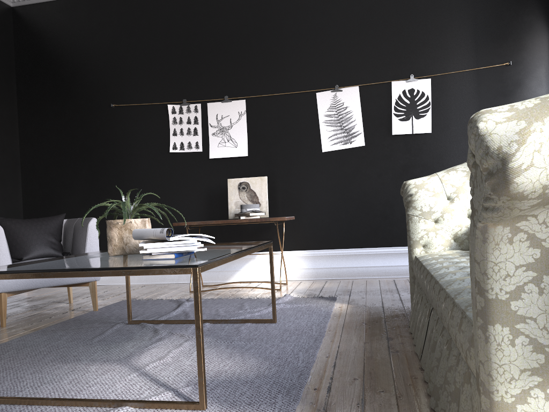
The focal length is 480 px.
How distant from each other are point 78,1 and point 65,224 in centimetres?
302

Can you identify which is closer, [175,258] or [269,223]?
[175,258]

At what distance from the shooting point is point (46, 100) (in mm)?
5901

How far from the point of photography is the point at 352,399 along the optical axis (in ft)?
6.13

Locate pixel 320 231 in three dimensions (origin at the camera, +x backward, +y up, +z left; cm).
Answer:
(-526, -18, -51)

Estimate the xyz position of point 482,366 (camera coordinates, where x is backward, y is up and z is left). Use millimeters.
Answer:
(-1122, -357, -492)

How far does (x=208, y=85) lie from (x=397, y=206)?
2538 mm

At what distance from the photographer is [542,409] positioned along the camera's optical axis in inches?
42.0

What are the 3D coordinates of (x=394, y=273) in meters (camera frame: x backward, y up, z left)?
(-5.07, -0.62, -1.28)

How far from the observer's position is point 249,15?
17.7ft

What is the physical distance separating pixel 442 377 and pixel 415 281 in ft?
4.99

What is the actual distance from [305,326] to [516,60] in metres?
3.68

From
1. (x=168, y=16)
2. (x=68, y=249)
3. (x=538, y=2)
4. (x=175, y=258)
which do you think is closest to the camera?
(x=175, y=258)

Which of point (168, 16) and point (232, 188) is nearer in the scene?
point (232, 188)

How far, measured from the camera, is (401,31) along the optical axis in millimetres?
5067

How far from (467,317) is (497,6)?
15.1 feet

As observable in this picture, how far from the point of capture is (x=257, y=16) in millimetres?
5368

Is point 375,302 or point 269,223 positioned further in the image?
point 269,223

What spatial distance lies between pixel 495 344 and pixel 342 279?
4.10m

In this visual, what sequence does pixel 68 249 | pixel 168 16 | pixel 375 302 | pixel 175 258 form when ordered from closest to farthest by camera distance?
pixel 175 258 → pixel 375 302 → pixel 68 249 → pixel 168 16

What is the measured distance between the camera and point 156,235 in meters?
2.20

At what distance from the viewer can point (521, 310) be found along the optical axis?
107cm

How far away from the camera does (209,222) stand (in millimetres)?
4659
